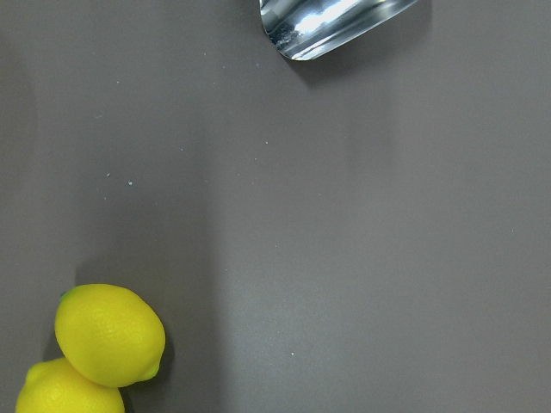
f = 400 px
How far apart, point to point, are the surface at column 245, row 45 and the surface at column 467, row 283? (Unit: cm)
27.3cm
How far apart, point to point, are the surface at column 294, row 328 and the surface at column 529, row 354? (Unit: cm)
20.5cm
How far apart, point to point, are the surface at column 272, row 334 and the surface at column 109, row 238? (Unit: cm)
16.1cm
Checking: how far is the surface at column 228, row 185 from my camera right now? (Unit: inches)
13.1in
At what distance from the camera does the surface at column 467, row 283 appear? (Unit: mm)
339mm
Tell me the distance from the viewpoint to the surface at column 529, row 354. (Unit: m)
0.343m
